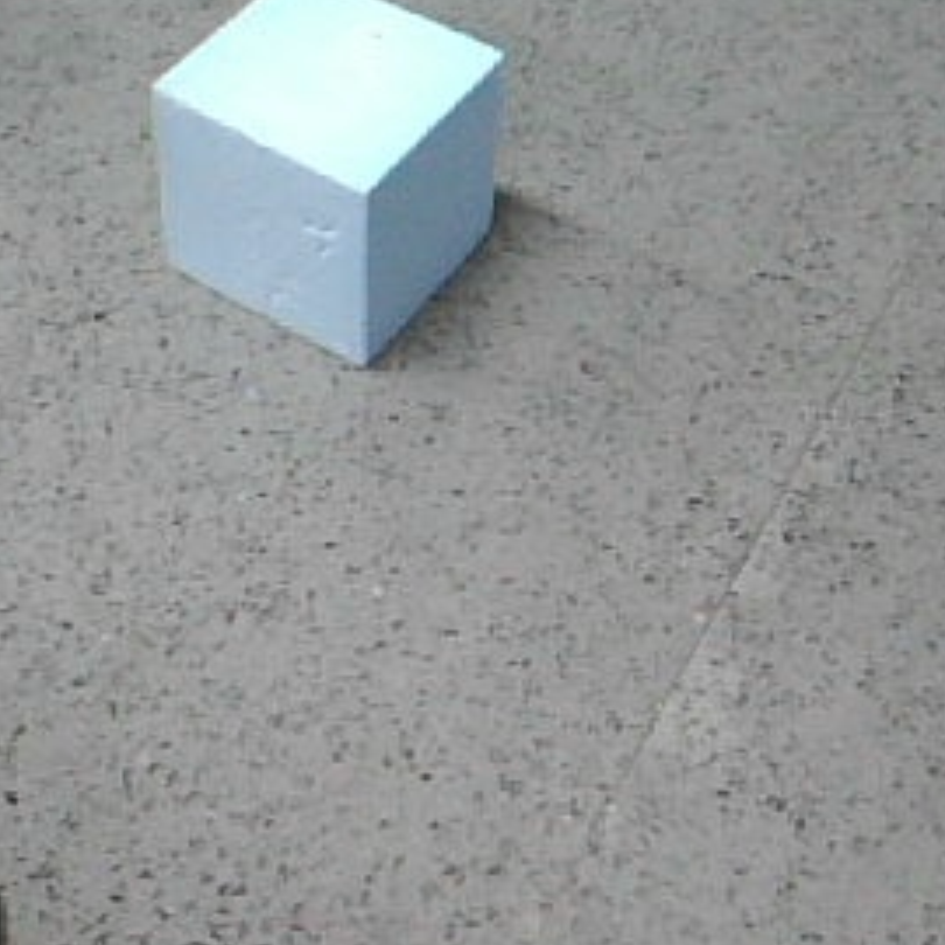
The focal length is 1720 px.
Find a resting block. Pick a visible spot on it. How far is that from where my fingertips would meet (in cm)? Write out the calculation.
Where the fingertips would meet: pixel (499, 859), depth ≈ 11.7 cm
Resting block: pixel (330, 127), depth ≈ 38.3 cm
Ahead = object depth - fingertip depth = 38.3 - 11.7 = 26.6 cm
Right of the fingertips ≈ -3.1 cm
Down from the fingertips ≈ -9.0 cm
Straight-line distance = √(ahead² + right² + down²) = √(26.6² + (-3.1)² + (-9.0)²) = 28.3 cm
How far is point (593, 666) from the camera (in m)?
0.37
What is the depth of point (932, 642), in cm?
37.6
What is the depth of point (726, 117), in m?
0.48
